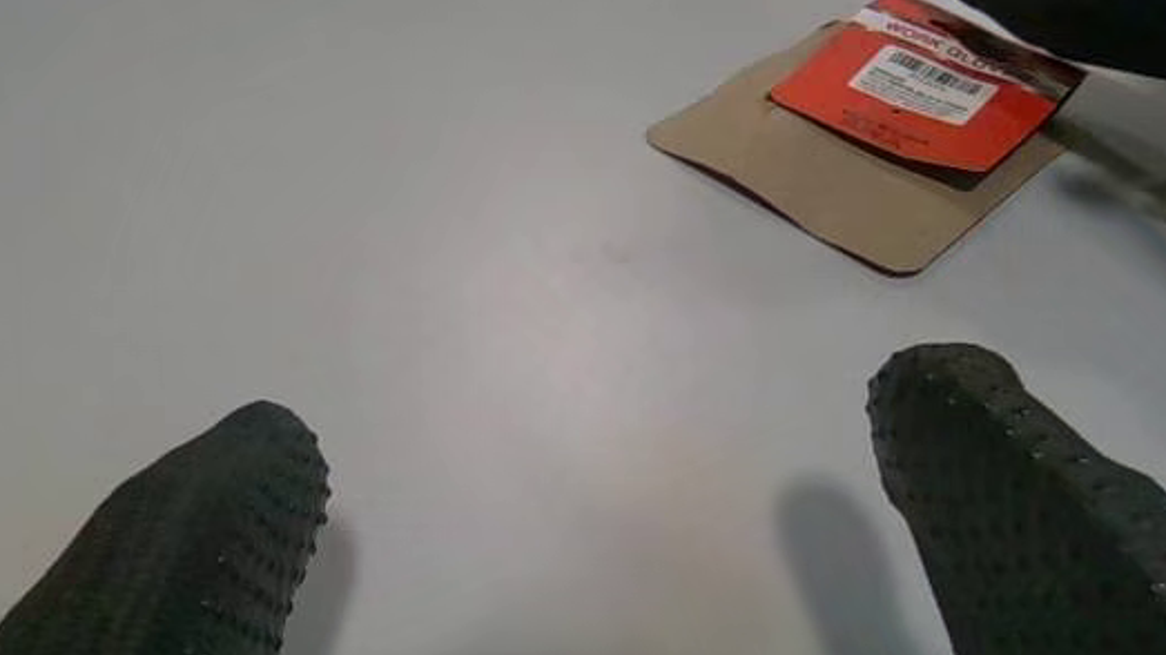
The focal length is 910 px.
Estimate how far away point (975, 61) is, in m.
0.22
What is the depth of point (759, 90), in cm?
21.2
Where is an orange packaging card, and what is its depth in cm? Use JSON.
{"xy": [915, 81], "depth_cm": 21.1}
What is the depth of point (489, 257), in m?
0.17
